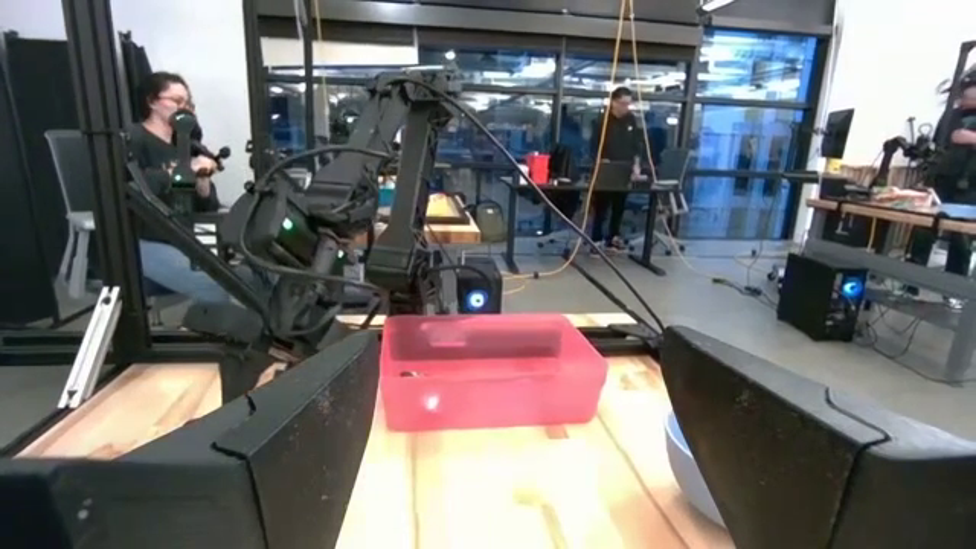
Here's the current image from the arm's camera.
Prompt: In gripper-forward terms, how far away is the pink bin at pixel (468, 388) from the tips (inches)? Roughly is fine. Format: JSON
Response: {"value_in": 14}

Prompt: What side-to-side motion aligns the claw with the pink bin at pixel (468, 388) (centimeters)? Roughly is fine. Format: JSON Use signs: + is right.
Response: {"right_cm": -3}

